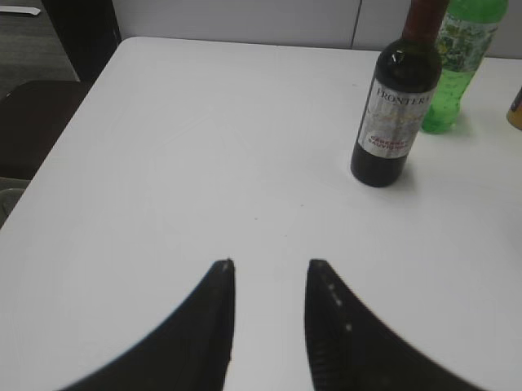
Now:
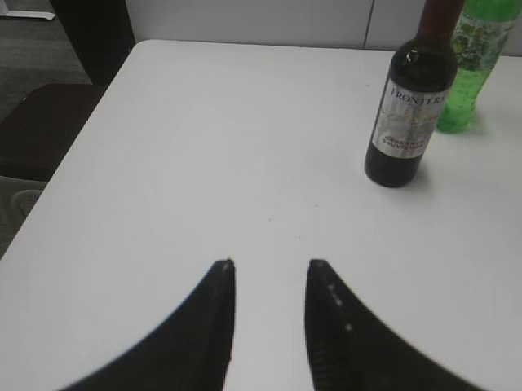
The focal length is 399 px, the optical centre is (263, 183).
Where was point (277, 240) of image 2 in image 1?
[263, 239]
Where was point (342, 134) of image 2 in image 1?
[329, 134]
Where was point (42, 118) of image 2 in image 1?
[25, 115]
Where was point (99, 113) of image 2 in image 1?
[84, 110]
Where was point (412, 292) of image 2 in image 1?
[396, 291]
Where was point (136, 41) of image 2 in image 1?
[122, 38]
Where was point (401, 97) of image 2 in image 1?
[387, 97]
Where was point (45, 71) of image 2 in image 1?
[29, 67]
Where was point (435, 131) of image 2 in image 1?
[419, 131]
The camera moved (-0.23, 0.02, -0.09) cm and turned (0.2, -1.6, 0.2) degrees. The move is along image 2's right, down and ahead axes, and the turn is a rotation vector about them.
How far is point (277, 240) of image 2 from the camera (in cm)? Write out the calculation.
Match in image 1: (263, 239)
Lens distortion: small
Corrected for the turn = (263, 239) rotated by (-0.2, 1.6, -0.2) degrees = (274, 240)
Shift in x = 274 - 277 = -3 px, too small to triangulate
Estimated depth ≈ 40.8 cm
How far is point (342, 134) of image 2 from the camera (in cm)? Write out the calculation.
Match in image 1: (329, 134)
Lens distortion: small
Corrected for the turn = (329, 134) rotated by (-0.2, 1.6, -0.2) degrees = (340, 135)
Shift in x = 340 - 342 = -2 px, too small to triangulate
Estimated depth ≈ 52.6 cm
